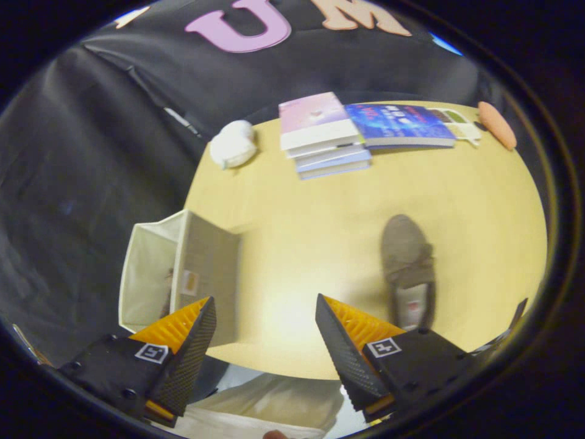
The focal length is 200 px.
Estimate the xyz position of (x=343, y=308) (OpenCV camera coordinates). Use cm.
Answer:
(3.6, 6.7, 11.9)

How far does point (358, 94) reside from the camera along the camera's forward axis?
57.9cm

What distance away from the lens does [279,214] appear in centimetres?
43.7

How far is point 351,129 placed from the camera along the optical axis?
36.0 cm

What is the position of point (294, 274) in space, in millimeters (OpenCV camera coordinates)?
(5, 117, 363)

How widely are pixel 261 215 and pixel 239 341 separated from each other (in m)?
0.321

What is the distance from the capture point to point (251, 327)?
0.332m

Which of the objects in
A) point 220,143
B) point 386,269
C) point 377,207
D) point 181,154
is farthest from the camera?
point 181,154

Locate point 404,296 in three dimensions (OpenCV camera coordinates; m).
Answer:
(0.158, 0.116, 0.225)

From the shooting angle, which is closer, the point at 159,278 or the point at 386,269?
the point at 386,269

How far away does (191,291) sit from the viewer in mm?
255

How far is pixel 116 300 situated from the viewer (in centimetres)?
39.7

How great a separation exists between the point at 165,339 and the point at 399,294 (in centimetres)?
27.3

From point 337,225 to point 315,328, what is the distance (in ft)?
0.731

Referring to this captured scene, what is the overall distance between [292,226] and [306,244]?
0.182ft

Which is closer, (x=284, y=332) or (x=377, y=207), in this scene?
(x=284, y=332)

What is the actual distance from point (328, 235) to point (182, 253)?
0.852 feet

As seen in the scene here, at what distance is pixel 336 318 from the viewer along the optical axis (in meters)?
0.104

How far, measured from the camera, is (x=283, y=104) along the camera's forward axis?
1.646ft

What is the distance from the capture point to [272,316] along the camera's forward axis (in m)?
0.333

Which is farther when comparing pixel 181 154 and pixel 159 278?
pixel 181 154

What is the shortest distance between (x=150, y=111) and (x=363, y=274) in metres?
0.907

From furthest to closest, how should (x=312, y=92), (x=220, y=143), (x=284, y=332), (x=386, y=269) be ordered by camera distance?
(x=312, y=92)
(x=220, y=143)
(x=284, y=332)
(x=386, y=269)
